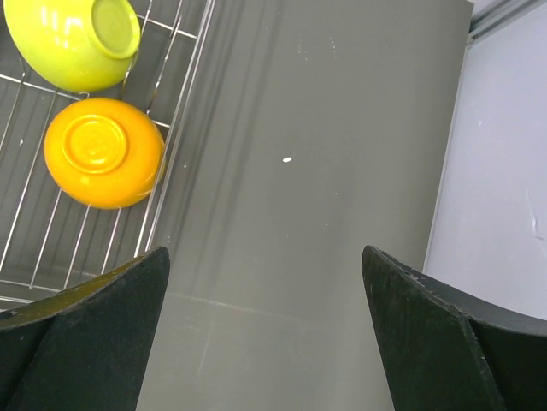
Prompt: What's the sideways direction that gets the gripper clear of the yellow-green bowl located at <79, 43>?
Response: Right

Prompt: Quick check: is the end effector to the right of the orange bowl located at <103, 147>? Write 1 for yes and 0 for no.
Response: 1

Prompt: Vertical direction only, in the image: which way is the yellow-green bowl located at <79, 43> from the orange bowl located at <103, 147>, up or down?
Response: Up

